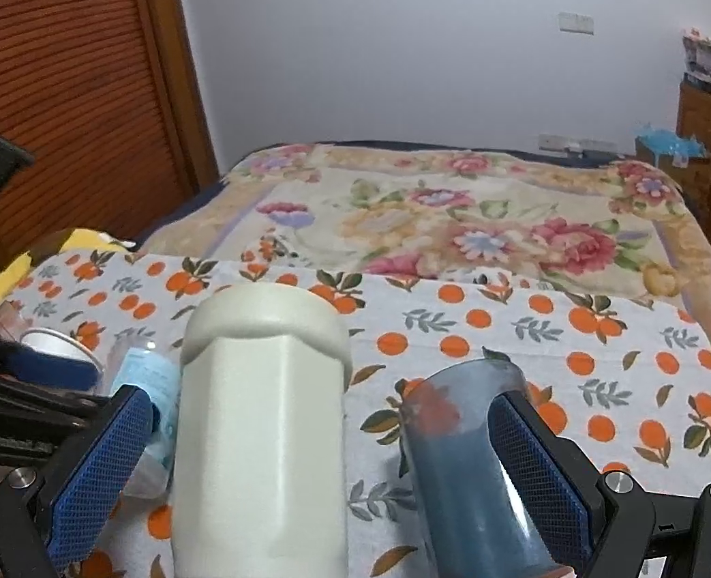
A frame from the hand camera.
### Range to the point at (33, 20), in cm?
57.8 cm

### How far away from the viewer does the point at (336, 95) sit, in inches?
76.8 in

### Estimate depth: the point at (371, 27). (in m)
1.694 m

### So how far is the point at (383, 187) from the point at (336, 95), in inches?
44.4 in

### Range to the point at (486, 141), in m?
1.921 m

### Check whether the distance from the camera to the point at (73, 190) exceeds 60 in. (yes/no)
No

